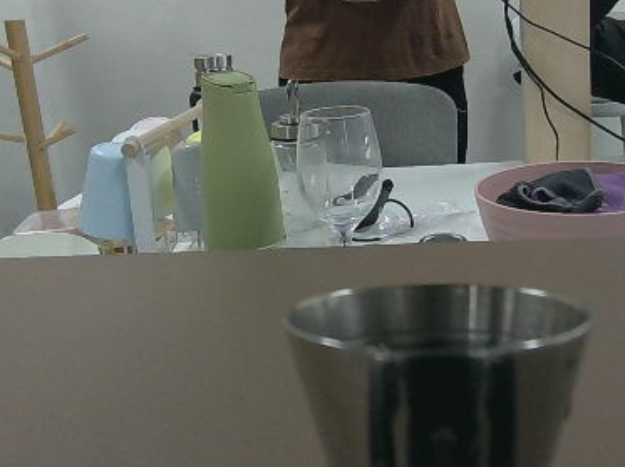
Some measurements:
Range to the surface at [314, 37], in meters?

1.532

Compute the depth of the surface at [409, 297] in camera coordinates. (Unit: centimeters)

16.4

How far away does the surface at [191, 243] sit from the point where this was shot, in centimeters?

76.1

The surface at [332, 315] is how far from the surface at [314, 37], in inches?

56.7

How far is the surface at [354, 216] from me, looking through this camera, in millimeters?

685

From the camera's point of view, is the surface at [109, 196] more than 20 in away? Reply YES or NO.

YES.

